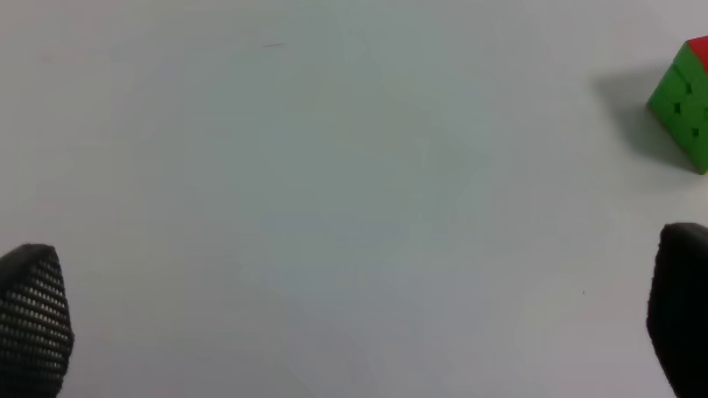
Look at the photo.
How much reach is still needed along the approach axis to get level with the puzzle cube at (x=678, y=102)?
approx. 281 mm
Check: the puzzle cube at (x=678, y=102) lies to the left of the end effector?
no
